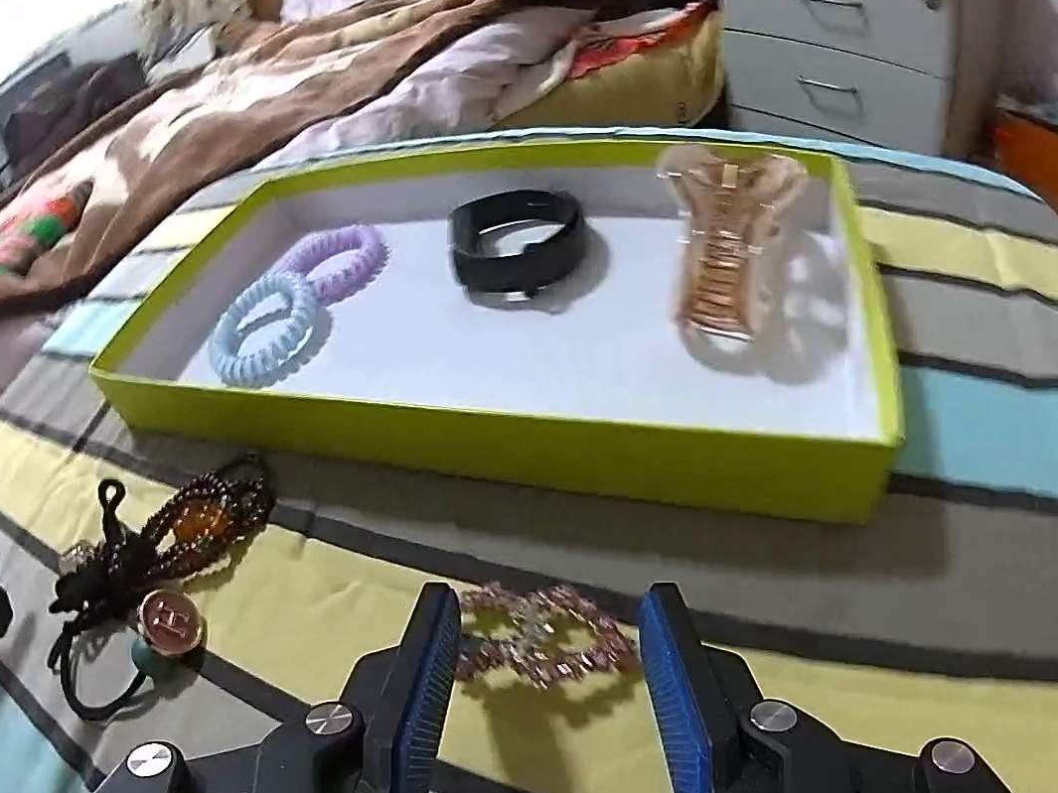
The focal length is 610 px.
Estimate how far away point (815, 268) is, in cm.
20.6
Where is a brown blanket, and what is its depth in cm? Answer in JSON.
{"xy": [326, 80], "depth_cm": 80.0}
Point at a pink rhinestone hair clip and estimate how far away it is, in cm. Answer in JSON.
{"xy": [540, 613], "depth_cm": 13.7}
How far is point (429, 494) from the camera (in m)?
0.171
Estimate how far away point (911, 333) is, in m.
0.180
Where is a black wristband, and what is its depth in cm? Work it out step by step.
Position in the image: (551, 259)
Edge pixels: (451, 246), (586, 240)
Size in pixels = sqrt((586 - 451)^2 + (246 - 240)^2) = 135 px
Actual size: about 5.0 cm
Depth = focal length * actual size / size in pixels = 610 * 5.0 / 135 = 22.6 cm
